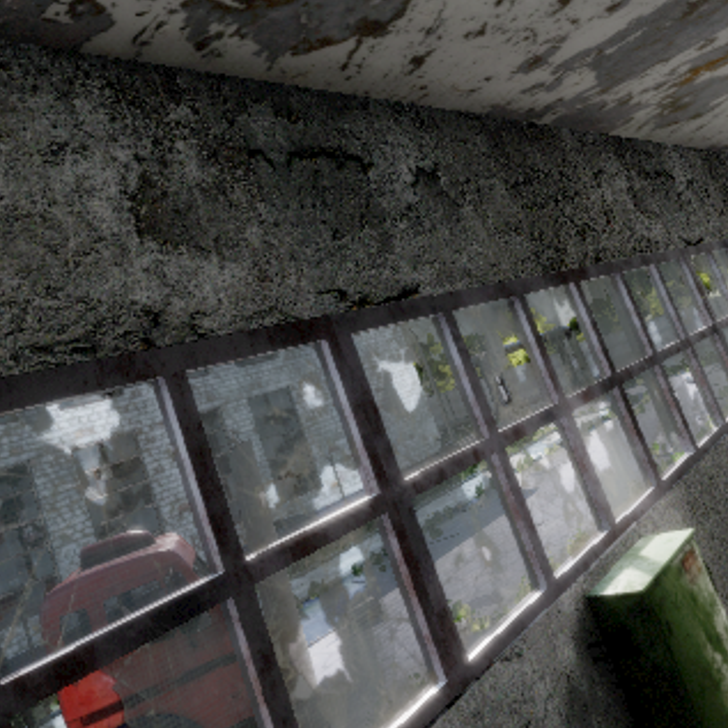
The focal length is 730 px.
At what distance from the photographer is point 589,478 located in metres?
6.87

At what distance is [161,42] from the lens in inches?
167

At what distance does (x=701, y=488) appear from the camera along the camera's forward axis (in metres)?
8.51

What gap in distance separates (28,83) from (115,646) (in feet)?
9.34

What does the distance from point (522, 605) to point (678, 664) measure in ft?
4.24

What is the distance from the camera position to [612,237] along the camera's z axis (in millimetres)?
9069

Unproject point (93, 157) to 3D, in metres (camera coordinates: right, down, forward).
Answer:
(-1.50, -1.15, 3.90)

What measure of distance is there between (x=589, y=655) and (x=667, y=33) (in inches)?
227

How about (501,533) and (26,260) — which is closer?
(26,260)

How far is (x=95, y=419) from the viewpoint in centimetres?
2902

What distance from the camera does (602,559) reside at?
649cm

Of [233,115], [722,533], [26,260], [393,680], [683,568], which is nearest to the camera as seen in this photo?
[26,260]

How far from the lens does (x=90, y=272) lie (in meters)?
3.70

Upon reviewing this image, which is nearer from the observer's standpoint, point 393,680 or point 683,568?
point 683,568

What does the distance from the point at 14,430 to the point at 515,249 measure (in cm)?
2437

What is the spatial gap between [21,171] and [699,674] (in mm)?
5977

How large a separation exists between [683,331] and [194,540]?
24851 mm

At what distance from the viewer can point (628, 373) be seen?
820 cm

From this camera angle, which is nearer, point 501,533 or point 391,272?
point 391,272

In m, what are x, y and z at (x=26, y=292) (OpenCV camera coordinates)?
(-1.61, -0.35, 3.42)

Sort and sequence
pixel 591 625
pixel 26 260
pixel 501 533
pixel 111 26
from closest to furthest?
pixel 26 260 < pixel 111 26 < pixel 591 625 < pixel 501 533

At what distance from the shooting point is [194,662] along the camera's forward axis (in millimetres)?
9400

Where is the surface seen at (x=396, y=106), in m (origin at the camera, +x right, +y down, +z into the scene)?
(0.28, -2.32, 6.37)
